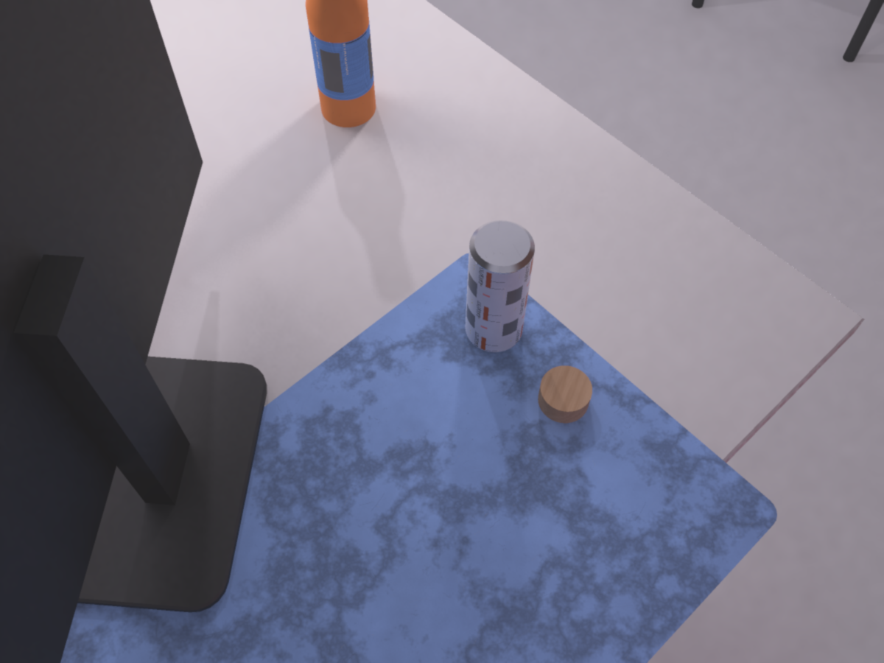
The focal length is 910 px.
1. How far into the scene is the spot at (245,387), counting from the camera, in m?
Roughly 0.801 m.
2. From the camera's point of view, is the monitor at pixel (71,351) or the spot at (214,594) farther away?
The spot at (214,594).
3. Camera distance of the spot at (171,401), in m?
Roughly 0.794 m.
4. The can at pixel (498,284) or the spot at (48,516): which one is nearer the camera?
The spot at (48,516).
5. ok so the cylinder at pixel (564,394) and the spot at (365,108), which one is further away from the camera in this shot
The spot at (365,108).
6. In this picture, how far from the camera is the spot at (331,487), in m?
Roughly 0.764 m.
